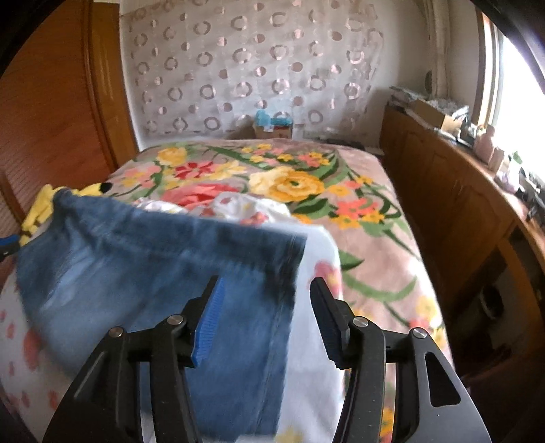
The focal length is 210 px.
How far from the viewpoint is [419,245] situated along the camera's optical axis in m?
1.033

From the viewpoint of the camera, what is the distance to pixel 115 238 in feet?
0.798

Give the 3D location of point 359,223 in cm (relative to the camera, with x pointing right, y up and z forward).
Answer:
(31.9, 0.7, 67.0)

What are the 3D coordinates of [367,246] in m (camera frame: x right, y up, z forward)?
(0.310, -0.064, 0.591)

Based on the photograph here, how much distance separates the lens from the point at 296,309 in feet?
0.652

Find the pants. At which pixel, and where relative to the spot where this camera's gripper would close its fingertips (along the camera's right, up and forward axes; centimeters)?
(164, 283), offset (-10.8, -2.4, 6.6)

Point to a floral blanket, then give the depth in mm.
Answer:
(307, 191), 822 mm

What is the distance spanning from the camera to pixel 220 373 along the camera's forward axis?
5.22 inches

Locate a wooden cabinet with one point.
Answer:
(460, 211)

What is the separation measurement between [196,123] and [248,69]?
71.4cm

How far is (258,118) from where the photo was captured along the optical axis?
1628 mm

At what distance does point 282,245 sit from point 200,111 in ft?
6.277

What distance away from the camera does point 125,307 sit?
177 millimetres

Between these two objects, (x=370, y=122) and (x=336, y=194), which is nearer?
(x=336, y=194)

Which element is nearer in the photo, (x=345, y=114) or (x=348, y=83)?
(x=348, y=83)

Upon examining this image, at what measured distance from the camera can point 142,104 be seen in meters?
1.576

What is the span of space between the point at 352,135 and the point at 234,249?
1876mm

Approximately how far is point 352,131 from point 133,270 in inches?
76.51

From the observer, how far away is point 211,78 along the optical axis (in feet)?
4.731

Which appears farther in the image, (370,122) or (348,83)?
(370,122)
